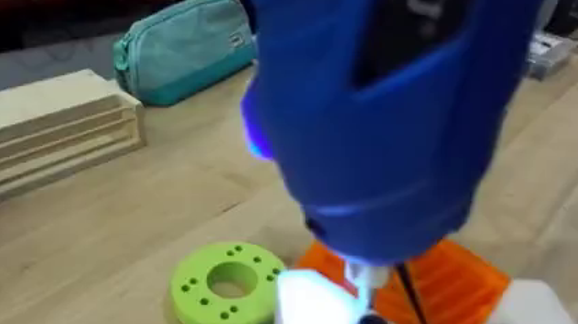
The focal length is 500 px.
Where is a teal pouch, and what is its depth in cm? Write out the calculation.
Location: (185, 47)
Endpoints: (163, 10), (202, 88)
Span in pixels = √((202 - 163)² + (88 - 10)²) = 87 px
Physical span ≈ 10.4 cm
Distance = focal length · physical span / span in pixels = 500 · 10.4 / 87 = 59.8 cm
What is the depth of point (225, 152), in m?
0.545
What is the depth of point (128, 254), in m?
0.410
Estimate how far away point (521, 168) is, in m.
0.552
